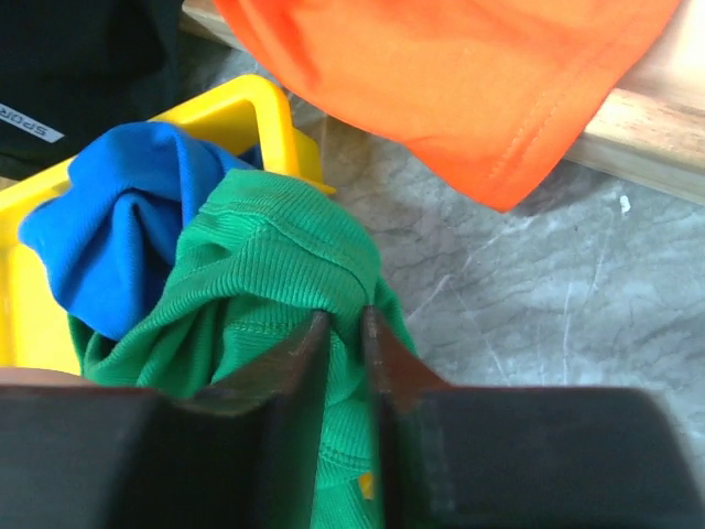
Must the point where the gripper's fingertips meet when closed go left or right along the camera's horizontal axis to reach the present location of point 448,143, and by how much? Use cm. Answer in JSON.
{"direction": "right", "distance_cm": 3.9}

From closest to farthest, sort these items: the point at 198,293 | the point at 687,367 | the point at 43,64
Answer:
the point at 198,293 < the point at 687,367 < the point at 43,64

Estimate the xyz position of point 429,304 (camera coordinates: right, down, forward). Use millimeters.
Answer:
(35, 22, 222)

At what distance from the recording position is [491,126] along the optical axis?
156 millimetres

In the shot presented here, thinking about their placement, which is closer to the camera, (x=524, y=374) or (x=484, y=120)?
(x=484, y=120)

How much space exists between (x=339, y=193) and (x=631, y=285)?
0.150m

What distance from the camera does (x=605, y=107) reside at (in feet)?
0.468

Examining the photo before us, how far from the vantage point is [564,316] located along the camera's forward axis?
195mm

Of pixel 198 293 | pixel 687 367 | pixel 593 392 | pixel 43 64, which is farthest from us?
pixel 43 64

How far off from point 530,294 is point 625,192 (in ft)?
0.195

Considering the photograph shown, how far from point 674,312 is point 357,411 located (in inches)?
5.40

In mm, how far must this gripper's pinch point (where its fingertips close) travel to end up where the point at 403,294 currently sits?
83

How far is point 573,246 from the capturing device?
0.634 ft

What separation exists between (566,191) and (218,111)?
0.166 meters

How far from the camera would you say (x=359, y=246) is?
0.154 metres

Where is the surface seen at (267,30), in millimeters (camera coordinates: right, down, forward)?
(-40, -98, 182)

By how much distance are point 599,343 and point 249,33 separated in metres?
0.211

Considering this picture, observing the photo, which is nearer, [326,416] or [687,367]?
[326,416]

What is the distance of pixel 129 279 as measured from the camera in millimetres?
193

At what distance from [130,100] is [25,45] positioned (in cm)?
6.1

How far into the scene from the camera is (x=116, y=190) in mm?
190

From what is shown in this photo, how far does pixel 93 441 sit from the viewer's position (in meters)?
0.032

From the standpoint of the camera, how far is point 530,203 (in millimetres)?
201

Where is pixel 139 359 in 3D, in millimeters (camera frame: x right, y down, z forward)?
(-82, 36, 160)

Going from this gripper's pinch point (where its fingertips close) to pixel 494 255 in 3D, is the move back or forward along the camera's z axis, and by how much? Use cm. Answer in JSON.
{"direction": "forward", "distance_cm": 5.9}

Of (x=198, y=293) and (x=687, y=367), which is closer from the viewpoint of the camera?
(x=198, y=293)

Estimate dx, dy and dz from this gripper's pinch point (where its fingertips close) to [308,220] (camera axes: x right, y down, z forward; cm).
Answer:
(-1.2, -3.2, -0.3)
